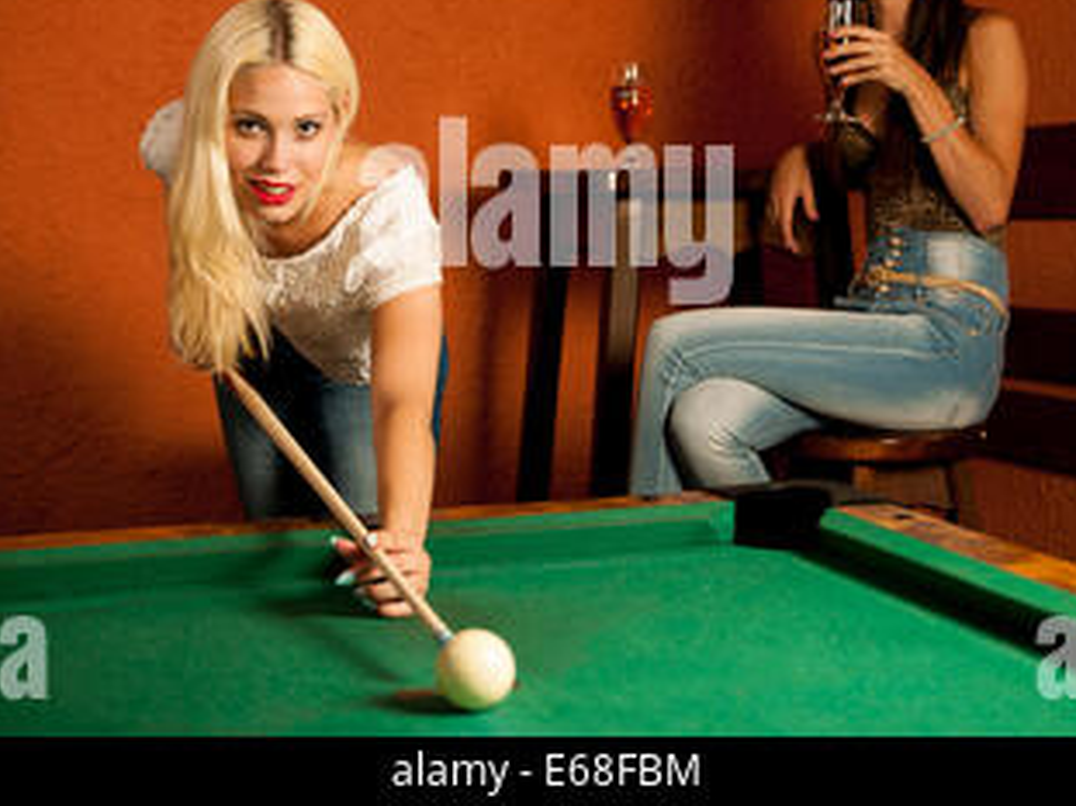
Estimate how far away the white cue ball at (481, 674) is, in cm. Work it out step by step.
Edge pixels: (476, 628), (476, 710)
Real span ≈ 5.9 cm
Span in the image = 710 - 628 = 82 px
Focal length ≈ 1260 px
Depth = focal length · real span / span in the image = 1260 · 5.9 / 82 = 90.7 cm
